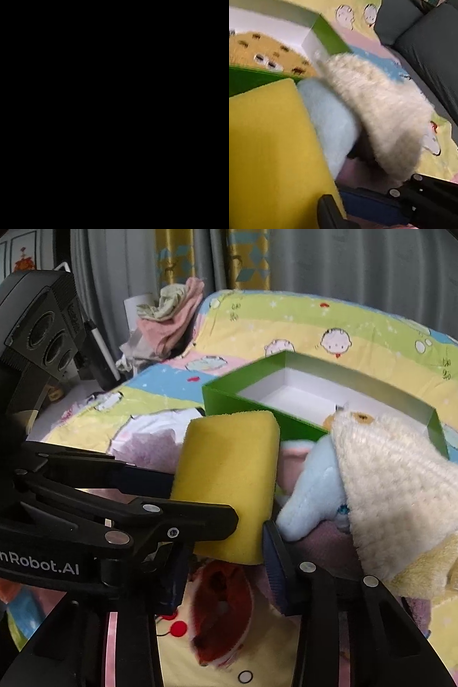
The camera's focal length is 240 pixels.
The camera sees the cream fleece cloth at pixel (382,115) at a depth of 15.3 centimetres.
Checking the pale blue plush at pixel (332,119) against the spotted tan plush at pixel (265,53), the one with less depth is the pale blue plush.
Comparing how far the point at (365,31) and the point at (301,138) are from the camera, the farther is the point at (365,31).
Measured from the camera, the farther of the yellow sponge at pixel (257,158) and the point at (421,37) is the point at (421,37).
The point at (301,215) has a depth from the camera of 10.9 centimetres.
By my estimate, the point at (384,198) is 14.0 centimetres from the camera.
